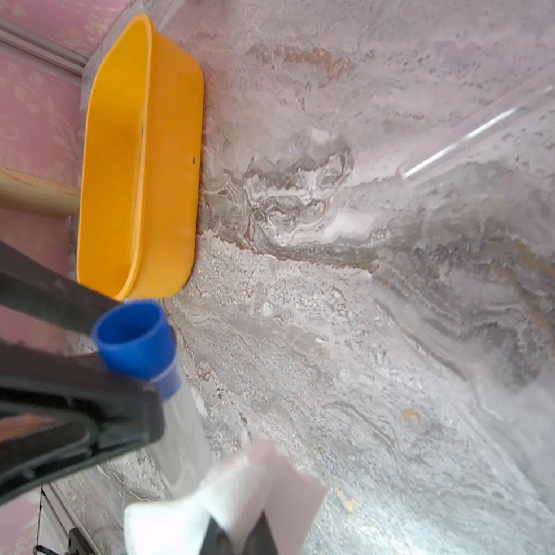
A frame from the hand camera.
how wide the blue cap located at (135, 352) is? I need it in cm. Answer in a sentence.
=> From the image, the width of the blue cap located at (135, 352) is estimated at 1.5 centimetres.
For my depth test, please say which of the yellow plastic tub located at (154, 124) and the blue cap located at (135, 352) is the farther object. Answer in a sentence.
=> Between the blue cap located at (135, 352) and the yellow plastic tub located at (154, 124), the one that lies farther from the camera is the yellow plastic tub.
